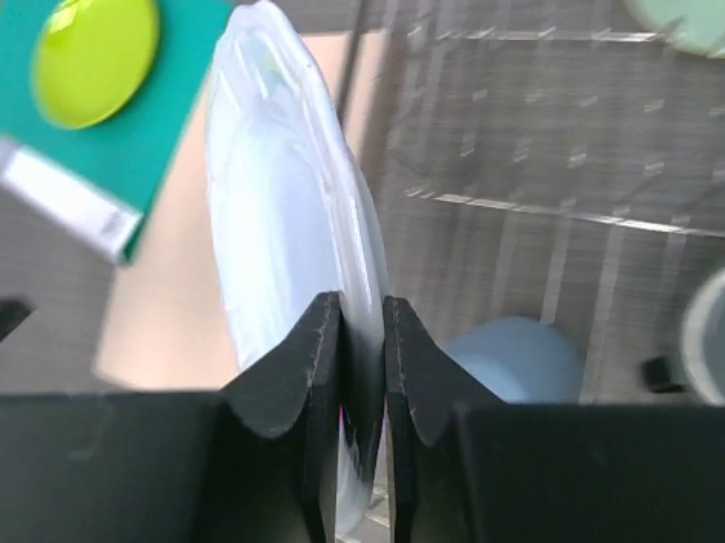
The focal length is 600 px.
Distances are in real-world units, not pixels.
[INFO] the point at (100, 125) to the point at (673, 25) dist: 47.5 cm
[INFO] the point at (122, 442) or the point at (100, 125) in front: the point at (122, 442)
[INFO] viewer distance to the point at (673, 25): 30.7 cm
